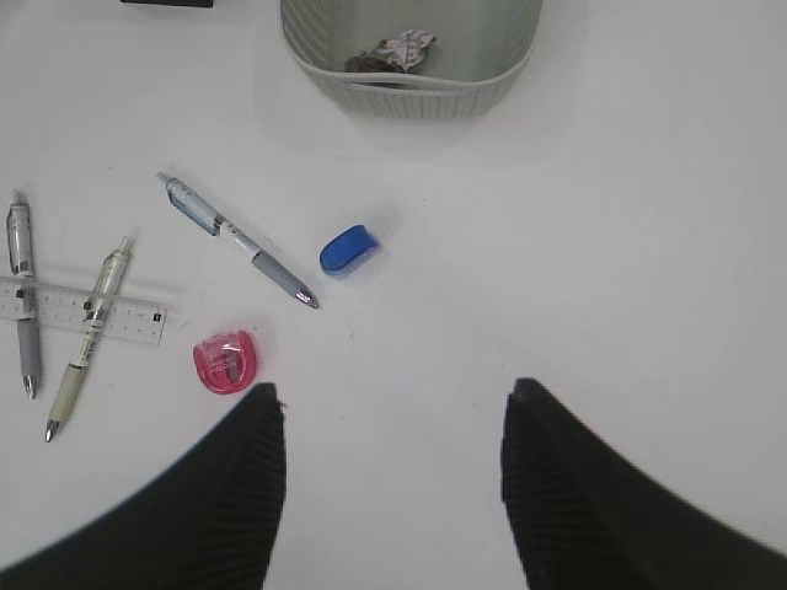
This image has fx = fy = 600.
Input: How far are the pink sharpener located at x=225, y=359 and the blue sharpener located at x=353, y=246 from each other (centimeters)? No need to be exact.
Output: 12
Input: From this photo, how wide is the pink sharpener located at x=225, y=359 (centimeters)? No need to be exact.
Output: 4
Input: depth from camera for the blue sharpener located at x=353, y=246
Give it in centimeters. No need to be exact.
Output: 39
